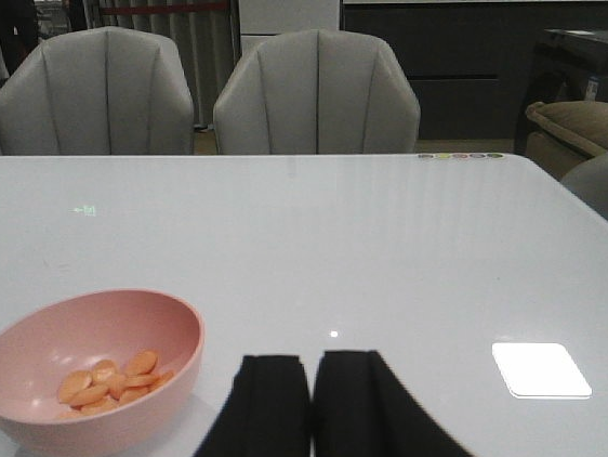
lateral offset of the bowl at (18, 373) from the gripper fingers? For the bowl at (18, 373): 17.5 cm to the left.
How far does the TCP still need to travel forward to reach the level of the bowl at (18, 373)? 18.1 cm ahead.
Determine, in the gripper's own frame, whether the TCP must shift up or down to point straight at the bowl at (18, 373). In the gripper's own frame, pointing straight at the bowl at (18, 373) requires the gripper to move down.
